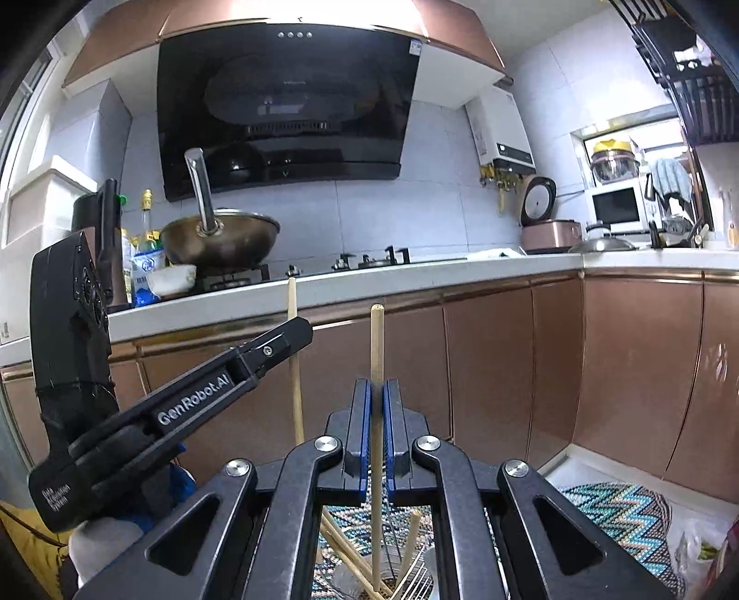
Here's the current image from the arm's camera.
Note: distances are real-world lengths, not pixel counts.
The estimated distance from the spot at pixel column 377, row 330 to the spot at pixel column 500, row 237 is 141.9 centimeters.
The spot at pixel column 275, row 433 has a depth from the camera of 44.1 centimeters.
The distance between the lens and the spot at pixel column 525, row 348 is 65.6 centimeters.
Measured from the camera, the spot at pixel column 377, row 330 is 12.2 centimeters away.
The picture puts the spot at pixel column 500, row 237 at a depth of 132.6 centimeters.
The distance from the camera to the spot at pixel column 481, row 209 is 127.2 centimeters.
